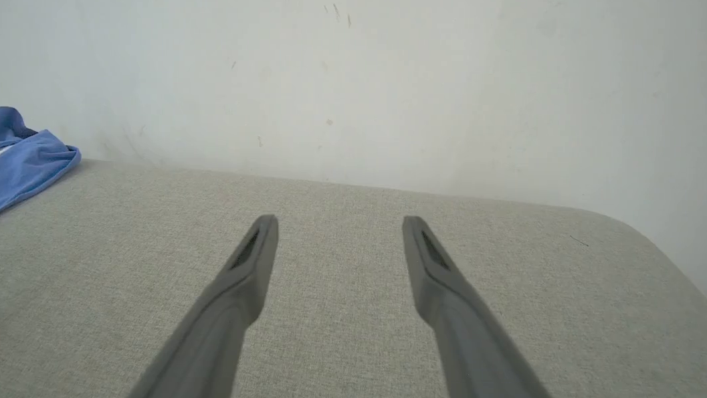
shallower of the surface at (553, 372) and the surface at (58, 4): The surface at (553, 372).
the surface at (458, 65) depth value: 46.9 cm.
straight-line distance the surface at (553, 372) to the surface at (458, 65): 38.7 cm.
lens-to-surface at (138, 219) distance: 34.7 cm.
